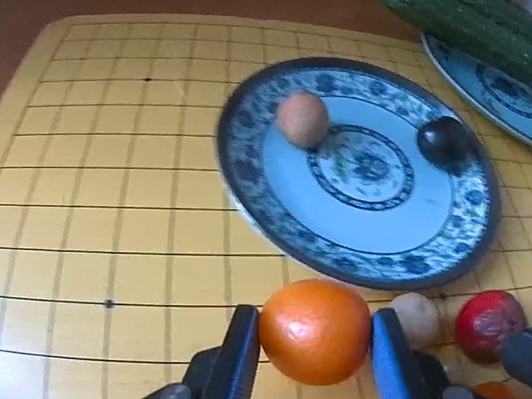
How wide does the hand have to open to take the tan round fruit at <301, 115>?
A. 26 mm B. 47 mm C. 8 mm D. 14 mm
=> A.
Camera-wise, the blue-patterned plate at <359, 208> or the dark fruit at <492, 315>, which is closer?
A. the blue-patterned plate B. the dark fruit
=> B.
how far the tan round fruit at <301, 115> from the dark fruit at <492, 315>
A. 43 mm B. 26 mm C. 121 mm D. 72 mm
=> C.
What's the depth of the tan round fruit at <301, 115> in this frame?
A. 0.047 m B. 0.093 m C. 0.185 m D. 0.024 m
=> C.
